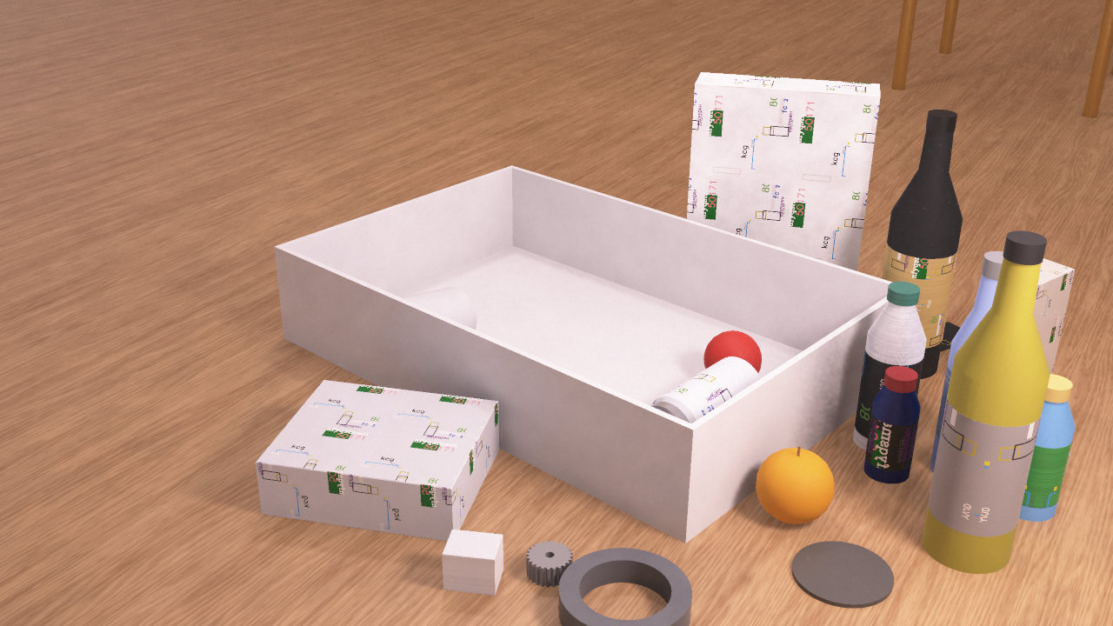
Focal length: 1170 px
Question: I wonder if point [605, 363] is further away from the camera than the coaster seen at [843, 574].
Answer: yes

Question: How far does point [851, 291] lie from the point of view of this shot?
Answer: roughly 132 centimetres

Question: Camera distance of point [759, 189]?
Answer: roughly 143 centimetres

